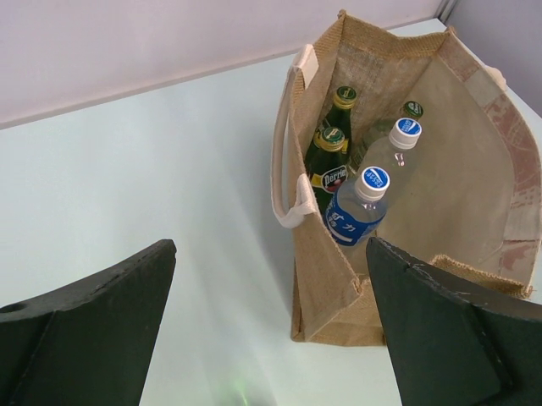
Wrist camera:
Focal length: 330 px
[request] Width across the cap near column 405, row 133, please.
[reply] 3.0 cm
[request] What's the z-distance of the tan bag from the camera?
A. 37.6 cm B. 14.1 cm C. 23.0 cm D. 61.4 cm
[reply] A
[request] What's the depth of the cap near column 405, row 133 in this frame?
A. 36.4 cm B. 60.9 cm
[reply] A
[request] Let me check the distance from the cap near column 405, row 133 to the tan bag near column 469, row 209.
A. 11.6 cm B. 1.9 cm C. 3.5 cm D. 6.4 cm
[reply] A
